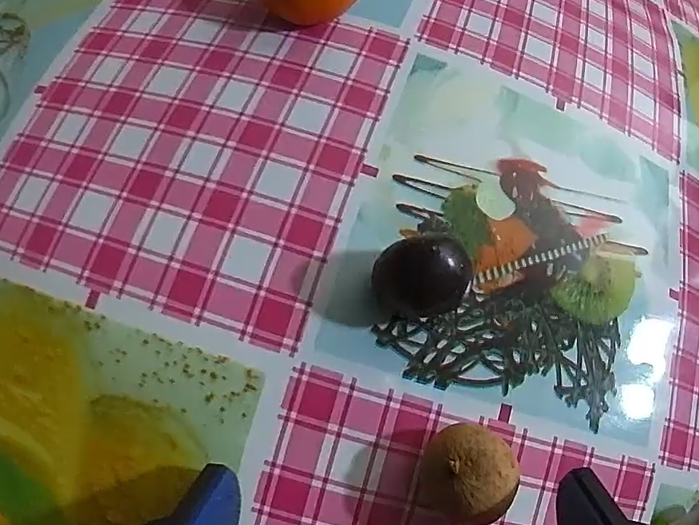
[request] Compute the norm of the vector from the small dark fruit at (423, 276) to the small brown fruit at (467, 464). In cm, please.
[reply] 4.7 cm
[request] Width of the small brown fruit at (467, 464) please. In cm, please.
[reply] Just about 2.5 cm.
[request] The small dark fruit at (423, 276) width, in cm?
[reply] It's about 2.6 cm across.
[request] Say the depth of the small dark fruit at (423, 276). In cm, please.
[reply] It's roughly 12.1 cm from the lens.
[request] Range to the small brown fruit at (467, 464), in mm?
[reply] That's 113 mm.
